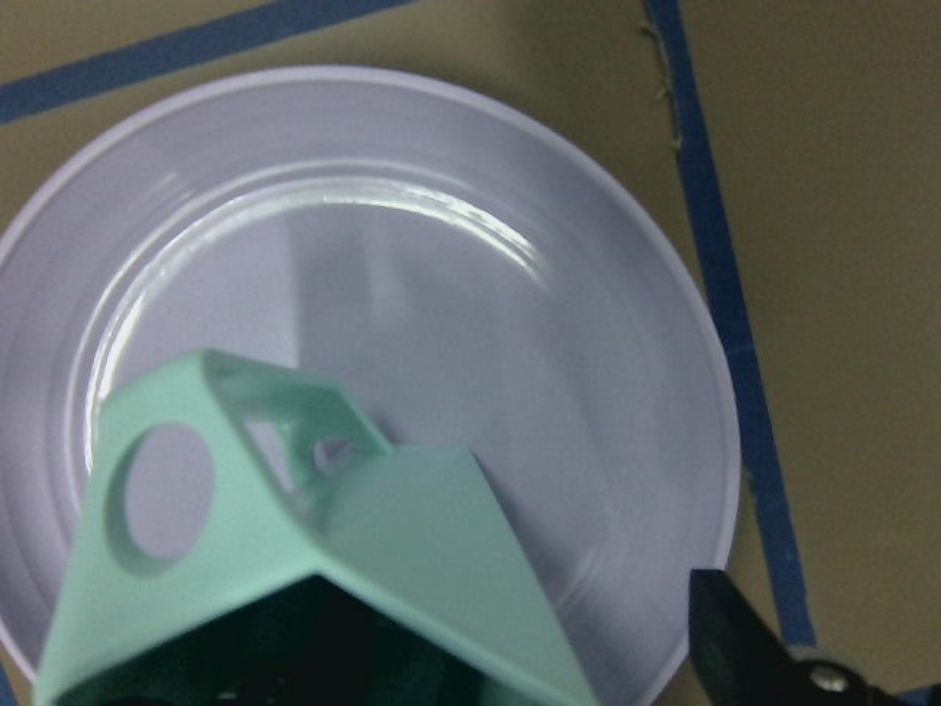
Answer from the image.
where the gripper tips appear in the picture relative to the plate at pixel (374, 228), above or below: Below.
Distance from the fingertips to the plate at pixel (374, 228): 102 millimetres.
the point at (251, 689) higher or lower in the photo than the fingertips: Lower.
